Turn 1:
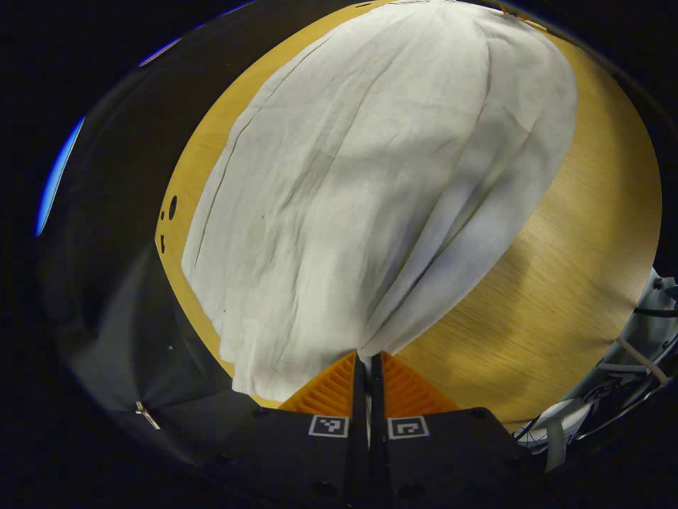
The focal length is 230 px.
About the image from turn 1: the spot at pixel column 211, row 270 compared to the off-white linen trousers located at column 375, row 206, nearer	The off-white linen trousers located at column 375, row 206.
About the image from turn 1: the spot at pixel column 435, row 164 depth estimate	0.117 m.
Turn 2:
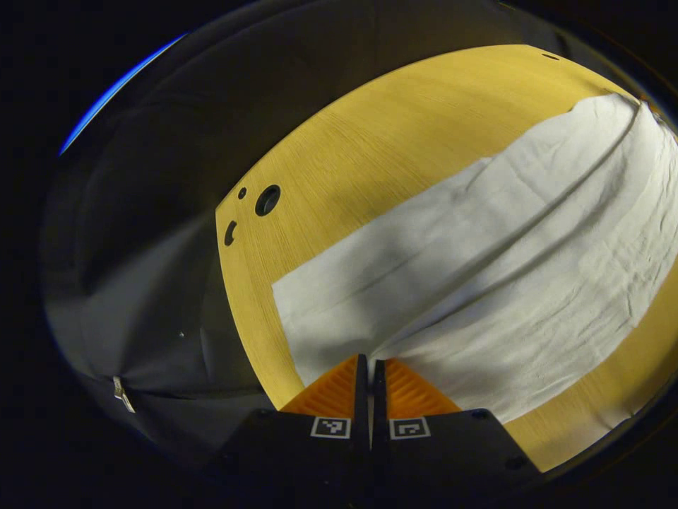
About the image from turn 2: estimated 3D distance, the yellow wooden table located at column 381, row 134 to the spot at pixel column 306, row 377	0.314 m.
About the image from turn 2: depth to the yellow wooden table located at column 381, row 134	0.242 m.
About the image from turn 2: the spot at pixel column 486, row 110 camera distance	0.173 m.
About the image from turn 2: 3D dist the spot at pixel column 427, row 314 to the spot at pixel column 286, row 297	0.154 m.
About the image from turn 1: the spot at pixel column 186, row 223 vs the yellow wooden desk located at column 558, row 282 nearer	The yellow wooden desk located at column 558, row 282.
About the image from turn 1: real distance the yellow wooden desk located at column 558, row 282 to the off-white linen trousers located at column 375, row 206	0.126 m.
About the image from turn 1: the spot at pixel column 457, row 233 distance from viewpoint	0.111 m.
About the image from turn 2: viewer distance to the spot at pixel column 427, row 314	0.130 m.
